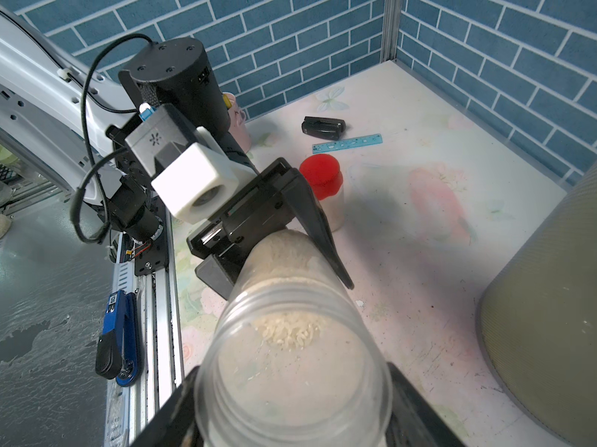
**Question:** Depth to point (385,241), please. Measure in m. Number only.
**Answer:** 0.469

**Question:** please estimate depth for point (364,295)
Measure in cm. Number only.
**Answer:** 42.2

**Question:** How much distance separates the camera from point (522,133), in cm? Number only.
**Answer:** 53.2

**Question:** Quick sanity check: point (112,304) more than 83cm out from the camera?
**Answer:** no

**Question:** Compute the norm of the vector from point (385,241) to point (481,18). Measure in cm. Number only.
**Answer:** 45.5

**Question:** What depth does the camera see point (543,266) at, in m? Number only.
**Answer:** 0.226

